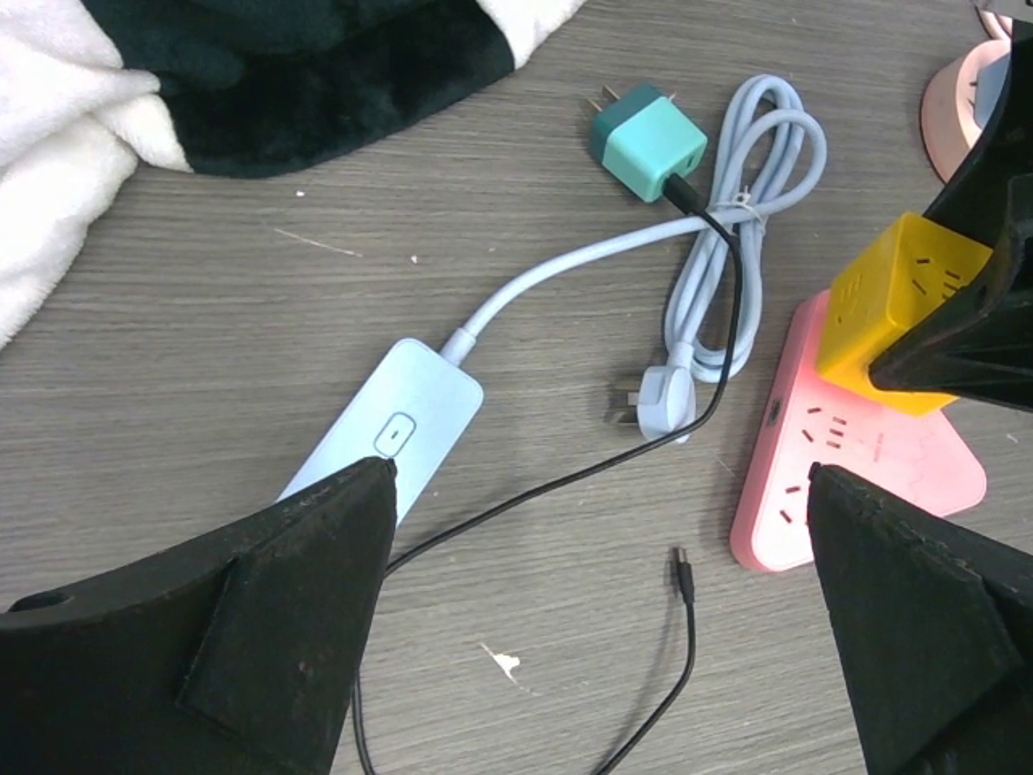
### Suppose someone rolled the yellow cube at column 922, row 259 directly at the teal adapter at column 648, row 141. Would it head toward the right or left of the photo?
left

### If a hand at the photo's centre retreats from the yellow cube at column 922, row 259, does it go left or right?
left

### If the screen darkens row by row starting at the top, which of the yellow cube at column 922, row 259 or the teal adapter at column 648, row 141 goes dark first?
the teal adapter

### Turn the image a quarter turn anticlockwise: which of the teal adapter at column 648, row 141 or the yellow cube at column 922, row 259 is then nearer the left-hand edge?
the teal adapter

